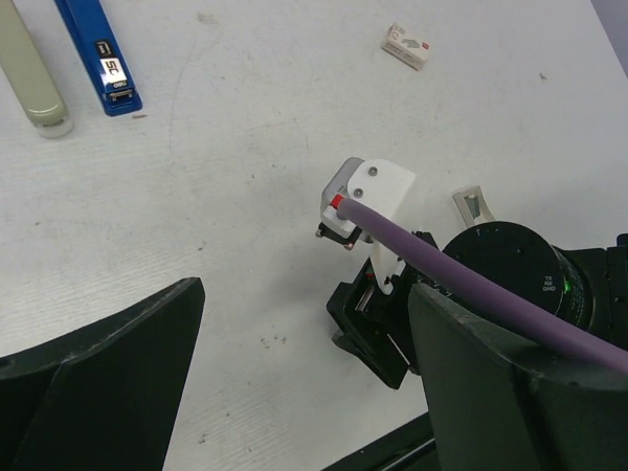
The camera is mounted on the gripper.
Input: What distance is pixel <193, 264> from the camera at? Tell me briefly.
Output: Somewhere near 0.353m.
Input: What distance is pixel <318, 81> from the camera at? Tell me briefly.
Output: Somewhere near 0.440m.
Input: What distance is pixel <578, 247> from the camera at? Tell me briefly.
Output: Somewhere near 0.508m.
Input: What distance is pixel <342, 388> from the camera at? Tell me briefly.
Output: Somewhere near 0.368m.
